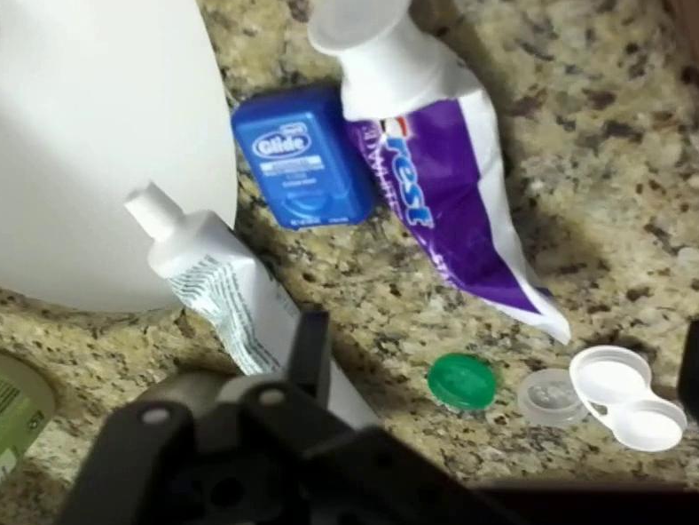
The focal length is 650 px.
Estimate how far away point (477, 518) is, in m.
0.079
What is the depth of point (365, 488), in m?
0.085
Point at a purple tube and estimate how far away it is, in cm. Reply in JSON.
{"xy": [445, 188], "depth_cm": 21.4}
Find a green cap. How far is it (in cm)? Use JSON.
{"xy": [462, 383], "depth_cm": 30.9}
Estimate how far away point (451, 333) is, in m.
0.291
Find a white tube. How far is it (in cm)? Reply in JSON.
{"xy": [227, 283], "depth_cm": 27.4}
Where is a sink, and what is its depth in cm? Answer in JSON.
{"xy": [46, 163], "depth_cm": 32.1}
